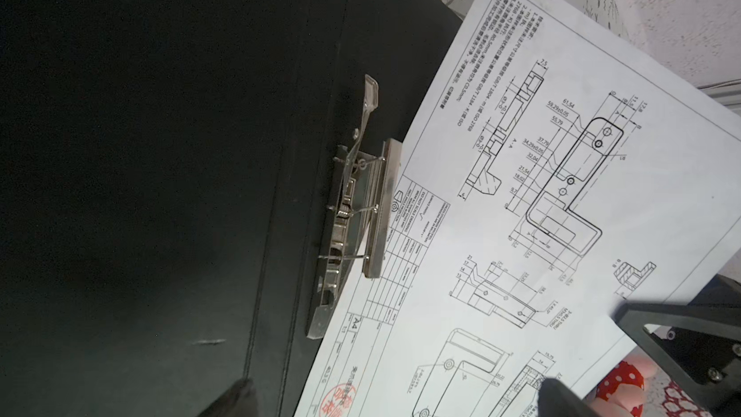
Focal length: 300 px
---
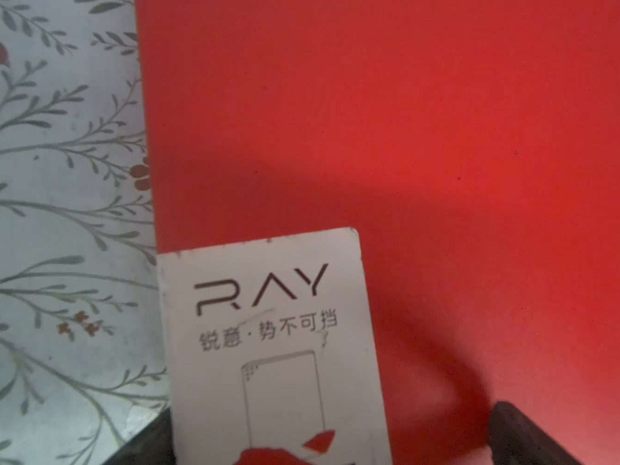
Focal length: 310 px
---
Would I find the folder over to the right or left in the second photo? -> right
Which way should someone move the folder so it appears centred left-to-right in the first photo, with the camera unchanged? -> right
